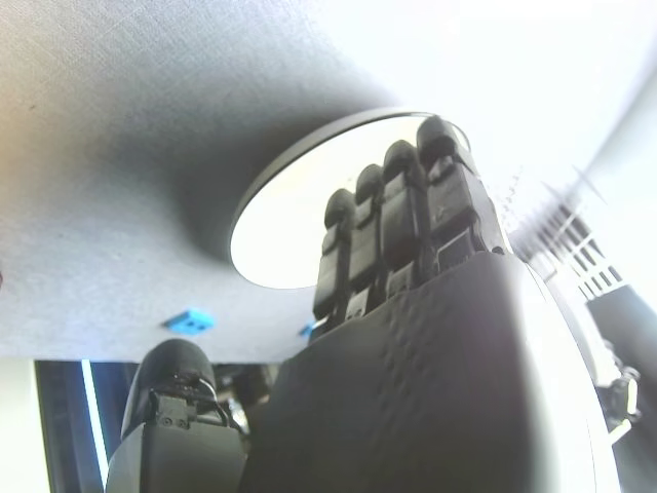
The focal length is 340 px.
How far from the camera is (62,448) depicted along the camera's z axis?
430 mm

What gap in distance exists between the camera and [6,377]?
43.2cm

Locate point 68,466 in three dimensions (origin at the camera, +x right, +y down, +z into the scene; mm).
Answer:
(-366, 264, 425)

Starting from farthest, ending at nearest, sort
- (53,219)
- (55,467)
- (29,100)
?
(55,467), (53,219), (29,100)

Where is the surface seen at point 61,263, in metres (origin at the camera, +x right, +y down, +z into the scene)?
(-0.166, 0.001, 0.190)

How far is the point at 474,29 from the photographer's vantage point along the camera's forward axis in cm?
18.5

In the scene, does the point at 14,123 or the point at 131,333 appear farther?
the point at 131,333

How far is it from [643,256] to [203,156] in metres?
0.575

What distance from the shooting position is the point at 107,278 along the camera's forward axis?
221 mm

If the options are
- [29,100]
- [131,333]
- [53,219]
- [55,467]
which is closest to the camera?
[29,100]

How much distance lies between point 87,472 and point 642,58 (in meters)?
0.774

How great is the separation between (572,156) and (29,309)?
54.3 centimetres

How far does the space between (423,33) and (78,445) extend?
612 millimetres

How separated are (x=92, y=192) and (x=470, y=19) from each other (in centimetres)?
21.2

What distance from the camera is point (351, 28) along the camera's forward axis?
152 millimetres

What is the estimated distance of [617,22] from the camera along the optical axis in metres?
0.234

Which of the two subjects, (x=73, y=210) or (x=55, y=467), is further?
(x=55, y=467)

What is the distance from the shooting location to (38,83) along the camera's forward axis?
0.374 ft

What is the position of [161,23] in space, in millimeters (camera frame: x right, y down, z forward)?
(-67, -84, 117)

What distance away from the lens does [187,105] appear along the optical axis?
14.7 centimetres

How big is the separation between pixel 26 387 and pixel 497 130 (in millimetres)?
648

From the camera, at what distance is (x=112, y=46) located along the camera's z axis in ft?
0.379

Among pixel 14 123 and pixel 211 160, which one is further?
pixel 211 160
